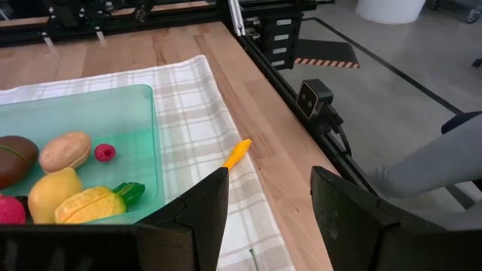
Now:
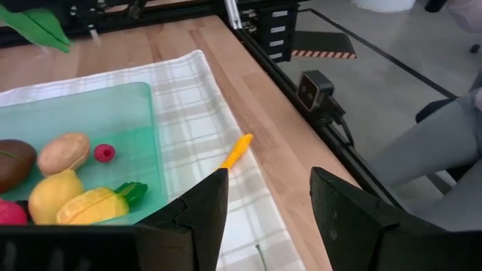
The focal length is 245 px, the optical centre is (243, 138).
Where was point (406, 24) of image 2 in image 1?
[409, 36]
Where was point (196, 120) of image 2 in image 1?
[197, 124]
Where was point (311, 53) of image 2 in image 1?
[314, 61]
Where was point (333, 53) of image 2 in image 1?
[336, 62]
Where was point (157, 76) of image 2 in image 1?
[159, 79]
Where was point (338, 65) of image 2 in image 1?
[340, 74]
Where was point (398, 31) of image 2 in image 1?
[402, 42]
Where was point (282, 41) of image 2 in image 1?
[285, 49]
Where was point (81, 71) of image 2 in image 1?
[86, 71]
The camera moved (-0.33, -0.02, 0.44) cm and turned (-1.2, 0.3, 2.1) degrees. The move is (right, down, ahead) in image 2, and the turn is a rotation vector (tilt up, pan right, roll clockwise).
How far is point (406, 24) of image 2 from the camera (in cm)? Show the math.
Match in image 1: (409, 36)
Lens distortion: small
Without the rotation = (409, 36) rotated by (1.2, -0.3, -2.1) degrees = (405, 24)
Disparity in x = 405 - 406 = -1 px, too small to triangulate
Estimated depth ≈ 271.6 cm
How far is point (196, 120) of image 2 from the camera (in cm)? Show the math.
Match in image 1: (197, 124)
Lens distortion: small
Without the rotation = (197, 124) rotated by (1.2, -0.3, -2.1) degrees = (195, 121)
Disparity in x = 195 - 196 = -1 px, too small to triangulate
Estimated depth ≈ 35.5 cm
